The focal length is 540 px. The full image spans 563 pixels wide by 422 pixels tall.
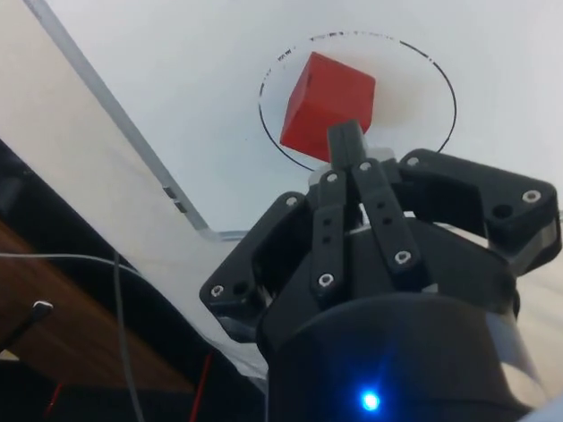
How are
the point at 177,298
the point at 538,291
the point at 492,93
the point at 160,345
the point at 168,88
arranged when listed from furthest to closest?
the point at 160,345 > the point at 177,298 > the point at 538,291 > the point at 168,88 > the point at 492,93

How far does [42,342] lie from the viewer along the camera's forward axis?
44.57 inches

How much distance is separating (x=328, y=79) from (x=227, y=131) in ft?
0.407

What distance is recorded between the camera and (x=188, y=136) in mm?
484

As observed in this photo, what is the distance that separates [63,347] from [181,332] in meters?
0.251

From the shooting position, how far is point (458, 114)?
0.409m

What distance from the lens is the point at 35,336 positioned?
111.1 centimetres

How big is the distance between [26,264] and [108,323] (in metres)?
0.194

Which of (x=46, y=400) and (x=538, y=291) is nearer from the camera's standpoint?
(x=538, y=291)

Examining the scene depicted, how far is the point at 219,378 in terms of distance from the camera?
3.908ft

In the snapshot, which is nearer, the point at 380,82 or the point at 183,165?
the point at 380,82

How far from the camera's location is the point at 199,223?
0.593 metres

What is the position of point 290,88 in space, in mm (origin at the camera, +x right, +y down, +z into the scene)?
(7, -93, 418)

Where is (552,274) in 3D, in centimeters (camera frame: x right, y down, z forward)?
(27.7, 6.6, 55.8)

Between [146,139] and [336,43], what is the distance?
20.8cm

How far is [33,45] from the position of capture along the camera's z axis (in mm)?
444

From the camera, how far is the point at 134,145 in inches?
20.03

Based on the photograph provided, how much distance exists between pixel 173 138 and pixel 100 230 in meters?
0.228

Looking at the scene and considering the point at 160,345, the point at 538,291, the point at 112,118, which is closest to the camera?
the point at 112,118

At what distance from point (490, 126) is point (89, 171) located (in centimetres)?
39.0

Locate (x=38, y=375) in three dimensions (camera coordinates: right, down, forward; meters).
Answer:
(-0.592, 0.404, 1.338)

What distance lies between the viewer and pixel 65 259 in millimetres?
860
